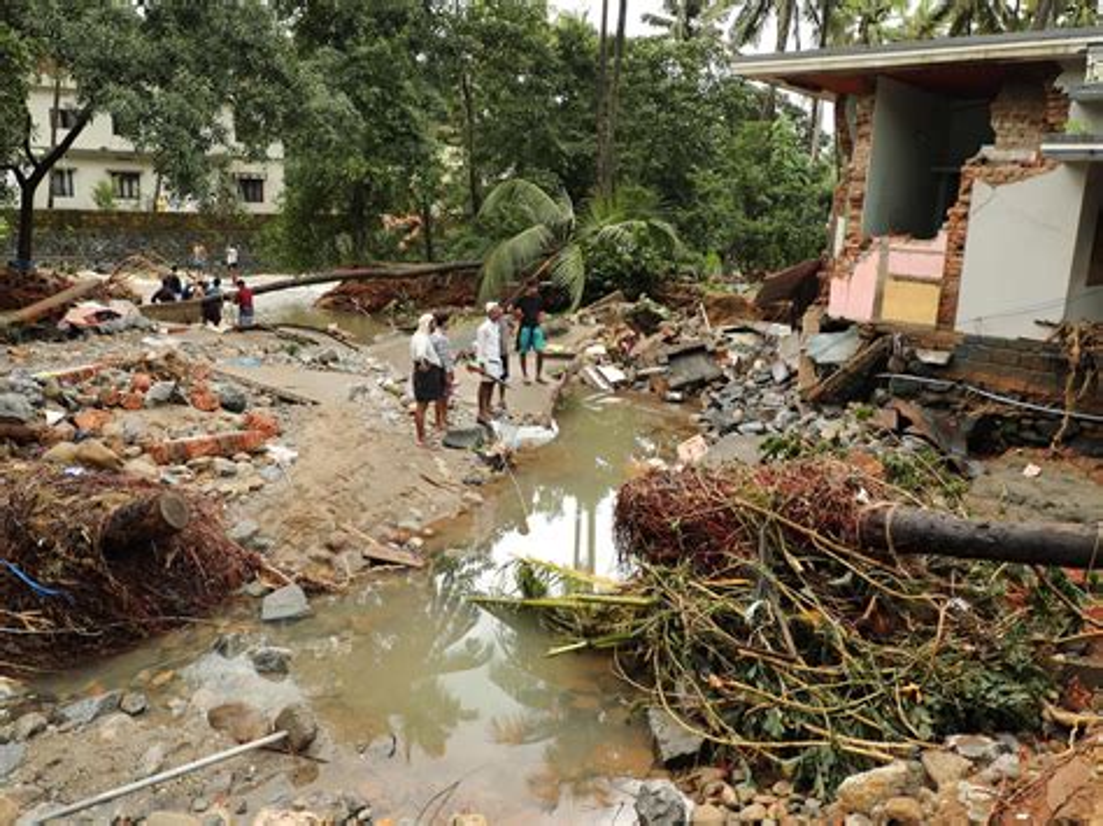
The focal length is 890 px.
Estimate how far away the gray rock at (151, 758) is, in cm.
485.9
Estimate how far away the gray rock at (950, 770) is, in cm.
431.2
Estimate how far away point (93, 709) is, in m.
5.281
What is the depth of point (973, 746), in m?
4.510
